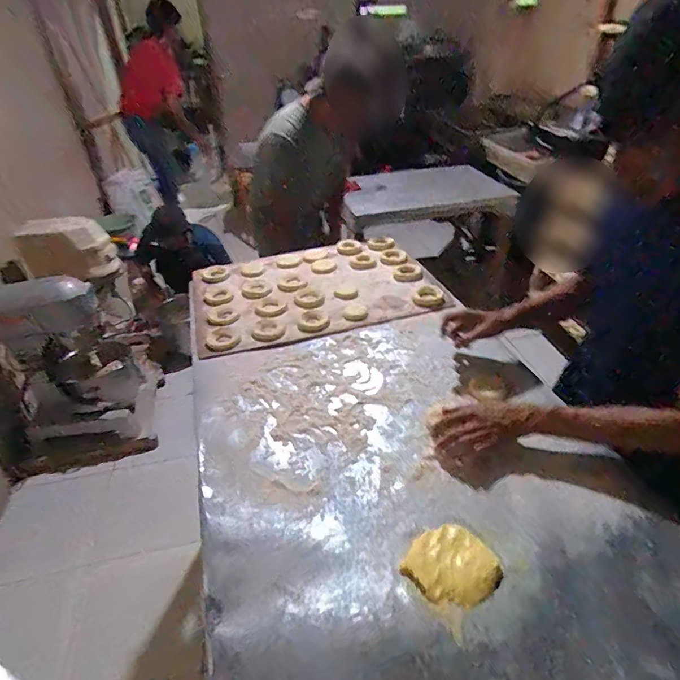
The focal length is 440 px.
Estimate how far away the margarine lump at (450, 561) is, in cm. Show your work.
Edges: (418, 536), (484, 600)
Physical size ≈ 11.6 cm
Size in pixels = √((484 - 418)² + (600 - 536)²) = 92 px
Distance from the camera = focal length × physical size / size in pixels = 440 × 11.6 / 92 = 55.5 cm
